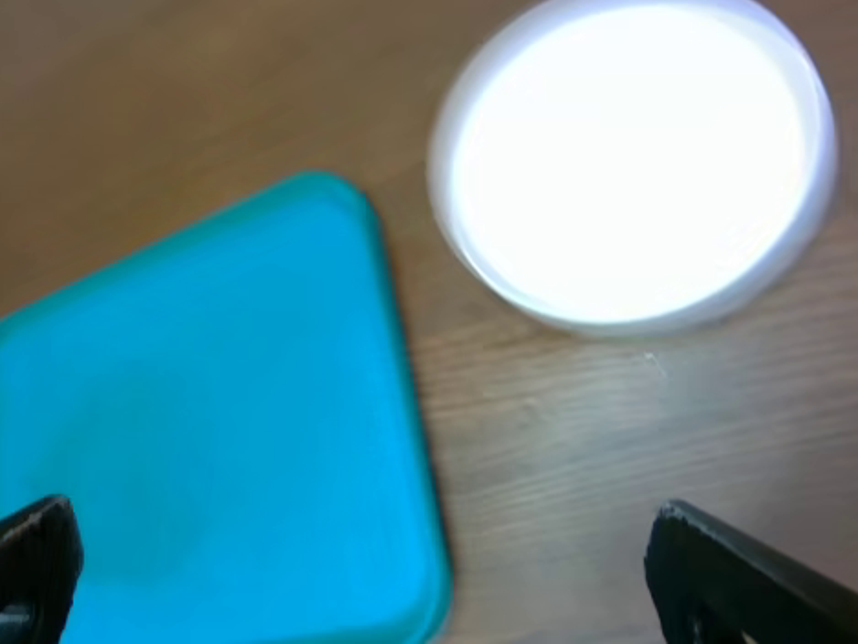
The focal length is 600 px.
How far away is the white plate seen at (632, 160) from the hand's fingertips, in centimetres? Roughly 29.1 centimetres.
